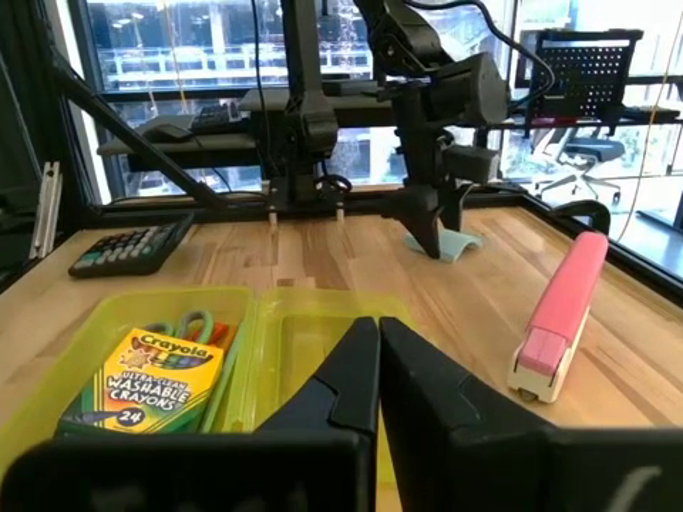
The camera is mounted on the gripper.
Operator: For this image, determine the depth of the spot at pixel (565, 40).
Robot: 227.2 centimeters
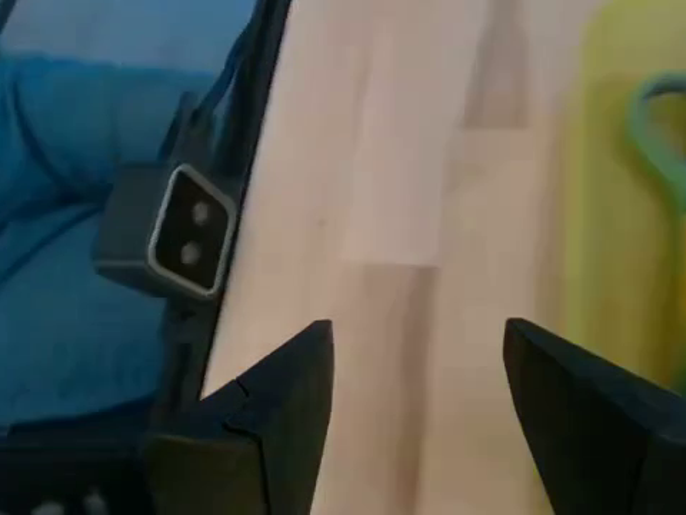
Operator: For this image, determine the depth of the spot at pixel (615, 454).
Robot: 6.1 centimeters
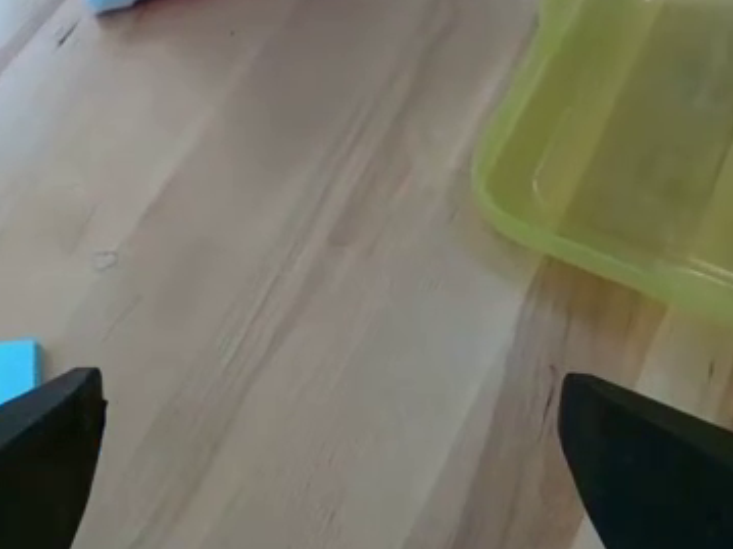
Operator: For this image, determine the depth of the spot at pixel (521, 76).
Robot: 27.5 centimeters
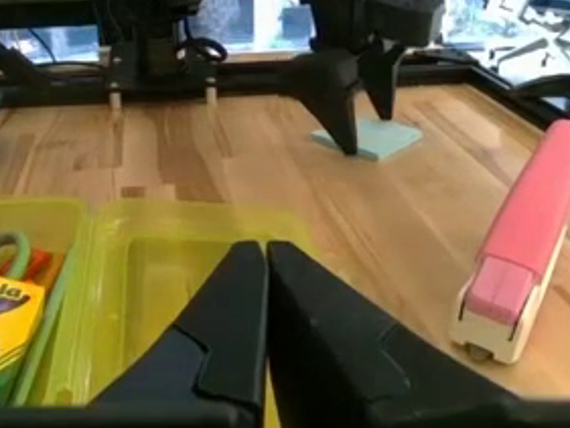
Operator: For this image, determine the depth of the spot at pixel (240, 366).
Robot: 6.6 centimeters
